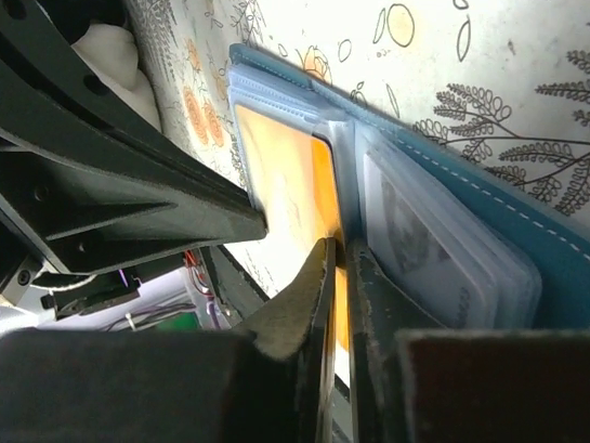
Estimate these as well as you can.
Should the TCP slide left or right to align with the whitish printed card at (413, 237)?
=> right
